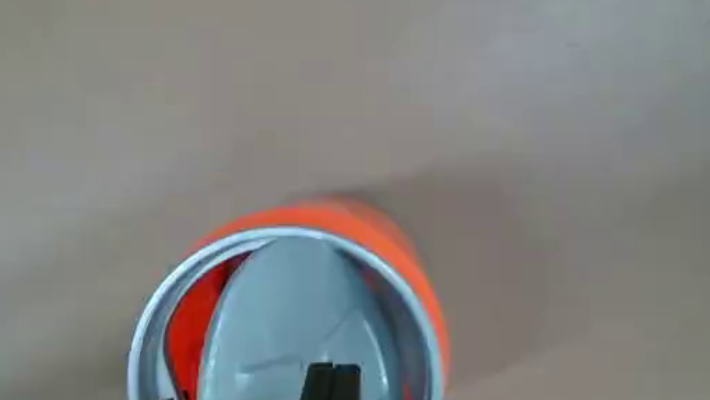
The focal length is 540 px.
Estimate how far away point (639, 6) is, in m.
0.466
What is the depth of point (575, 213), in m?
0.475
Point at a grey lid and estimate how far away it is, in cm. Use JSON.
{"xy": [296, 306], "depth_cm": 27.3}
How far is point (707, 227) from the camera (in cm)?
47.3
